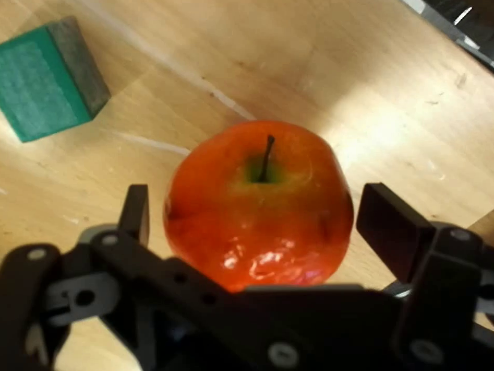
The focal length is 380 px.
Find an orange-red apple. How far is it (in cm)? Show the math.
Position in the image: (258, 215)
Opposite edges: (164, 213), (350, 197)
Apparent size = √((350 - 164)² + (213 - 197)²) = 187 px
Actual size ≈ 7.1 cm
Distance = focal length × actual size / apparent size = 380 × 7.1 / 187 = 14.4 cm
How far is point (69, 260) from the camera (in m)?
0.11
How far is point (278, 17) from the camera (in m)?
0.16
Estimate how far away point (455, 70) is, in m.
0.17
